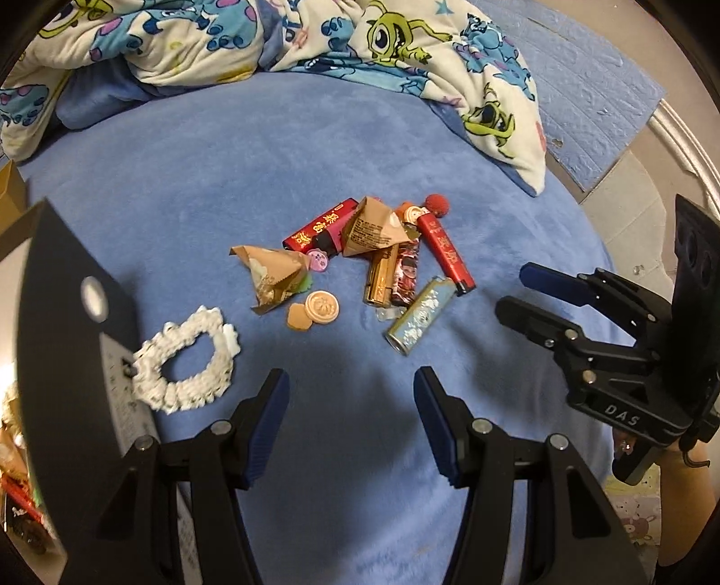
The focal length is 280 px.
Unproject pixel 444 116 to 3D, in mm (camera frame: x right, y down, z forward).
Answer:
(152, -306, 365)

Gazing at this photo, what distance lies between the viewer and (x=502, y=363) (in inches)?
8.02

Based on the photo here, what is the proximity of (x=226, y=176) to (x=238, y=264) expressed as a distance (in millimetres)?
113

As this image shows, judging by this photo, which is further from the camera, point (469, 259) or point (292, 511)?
point (469, 259)

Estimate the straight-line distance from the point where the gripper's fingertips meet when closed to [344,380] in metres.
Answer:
0.052

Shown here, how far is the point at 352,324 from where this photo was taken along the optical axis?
7.76 inches

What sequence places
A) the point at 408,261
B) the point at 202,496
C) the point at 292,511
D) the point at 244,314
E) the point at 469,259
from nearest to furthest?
the point at 202,496 → the point at 292,511 → the point at 244,314 → the point at 408,261 → the point at 469,259

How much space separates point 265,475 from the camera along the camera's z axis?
142mm

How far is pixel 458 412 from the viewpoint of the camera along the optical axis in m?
0.083

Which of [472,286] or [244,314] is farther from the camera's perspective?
[472,286]

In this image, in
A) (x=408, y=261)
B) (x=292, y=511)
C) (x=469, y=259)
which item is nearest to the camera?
(x=292, y=511)

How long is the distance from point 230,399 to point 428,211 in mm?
235

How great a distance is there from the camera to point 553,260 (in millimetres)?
272

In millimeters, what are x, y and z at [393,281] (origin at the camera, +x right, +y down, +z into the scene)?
(31, -15, 210)

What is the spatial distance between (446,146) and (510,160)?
99 mm

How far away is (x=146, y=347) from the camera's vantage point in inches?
5.19

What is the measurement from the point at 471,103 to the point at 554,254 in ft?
0.907

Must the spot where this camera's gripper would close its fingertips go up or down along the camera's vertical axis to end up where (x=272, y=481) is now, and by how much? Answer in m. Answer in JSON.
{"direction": "down", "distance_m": 0.078}

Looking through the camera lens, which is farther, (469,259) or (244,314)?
(469,259)

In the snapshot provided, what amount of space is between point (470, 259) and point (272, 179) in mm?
207

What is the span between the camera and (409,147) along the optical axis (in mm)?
312

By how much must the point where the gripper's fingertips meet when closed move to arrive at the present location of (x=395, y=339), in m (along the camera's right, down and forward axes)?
(0.030, -0.009, 0.057)

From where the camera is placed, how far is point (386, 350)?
19.3 centimetres

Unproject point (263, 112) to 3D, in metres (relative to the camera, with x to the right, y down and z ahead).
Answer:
(-0.124, -0.262, 0.303)

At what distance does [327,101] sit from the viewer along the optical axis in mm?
340

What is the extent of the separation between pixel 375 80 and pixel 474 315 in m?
0.465

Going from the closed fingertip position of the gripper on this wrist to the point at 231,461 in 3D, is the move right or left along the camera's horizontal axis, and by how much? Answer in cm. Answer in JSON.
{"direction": "left", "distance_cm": 3.5}
